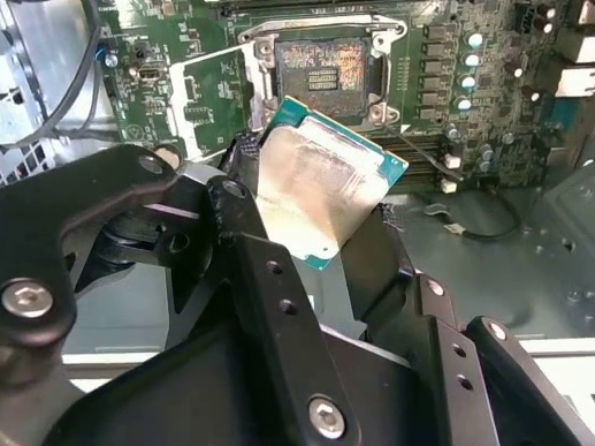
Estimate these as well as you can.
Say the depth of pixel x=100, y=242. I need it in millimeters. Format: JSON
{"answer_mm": 98}
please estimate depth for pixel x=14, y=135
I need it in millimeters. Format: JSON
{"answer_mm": 227}
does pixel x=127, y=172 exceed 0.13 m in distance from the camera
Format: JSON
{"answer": false}
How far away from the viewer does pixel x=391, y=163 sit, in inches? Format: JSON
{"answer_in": 5.6}
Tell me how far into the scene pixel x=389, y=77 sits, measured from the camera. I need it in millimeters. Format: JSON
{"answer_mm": 295}
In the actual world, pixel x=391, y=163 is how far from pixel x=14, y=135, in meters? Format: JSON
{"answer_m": 0.196}
